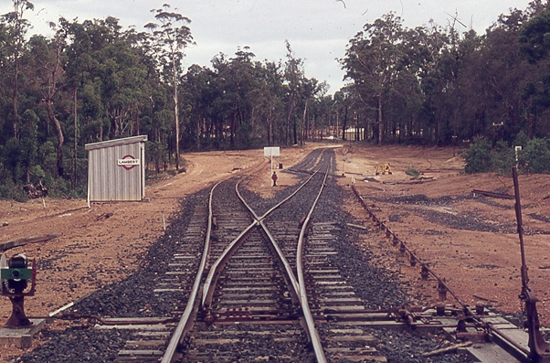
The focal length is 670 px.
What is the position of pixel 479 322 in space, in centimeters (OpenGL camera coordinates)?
(233, -161, -758)

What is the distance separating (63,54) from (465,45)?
44863mm

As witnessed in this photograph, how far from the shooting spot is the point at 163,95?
233 feet

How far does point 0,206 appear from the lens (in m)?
29.5

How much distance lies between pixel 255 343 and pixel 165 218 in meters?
14.1

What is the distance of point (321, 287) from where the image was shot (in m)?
9.81

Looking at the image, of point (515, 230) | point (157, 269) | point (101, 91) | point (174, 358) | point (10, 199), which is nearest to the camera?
point (174, 358)

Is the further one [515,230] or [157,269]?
[515,230]

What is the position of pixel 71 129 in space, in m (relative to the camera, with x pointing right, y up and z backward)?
(-15.15, 3.88, -50.84)

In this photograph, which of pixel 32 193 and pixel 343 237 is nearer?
pixel 343 237

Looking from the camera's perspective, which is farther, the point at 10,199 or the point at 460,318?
the point at 10,199

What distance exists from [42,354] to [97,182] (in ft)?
68.6

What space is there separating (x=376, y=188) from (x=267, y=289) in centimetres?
2564

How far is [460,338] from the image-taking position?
7.10 meters

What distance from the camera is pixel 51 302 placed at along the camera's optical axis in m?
9.54

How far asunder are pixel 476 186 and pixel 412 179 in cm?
1040

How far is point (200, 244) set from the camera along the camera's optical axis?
46.8 ft

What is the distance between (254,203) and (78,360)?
57.5ft

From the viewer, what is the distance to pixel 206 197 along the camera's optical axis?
27.4 metres

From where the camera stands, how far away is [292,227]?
55.6 ft

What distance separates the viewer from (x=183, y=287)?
9.98 m

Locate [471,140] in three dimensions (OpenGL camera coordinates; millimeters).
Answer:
(20233, 4225, -68397)

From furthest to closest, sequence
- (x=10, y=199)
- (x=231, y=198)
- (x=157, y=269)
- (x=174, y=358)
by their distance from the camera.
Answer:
(x=10, y=199), (x=231, y=198), (x=157, y=269), (x=174, y=358)
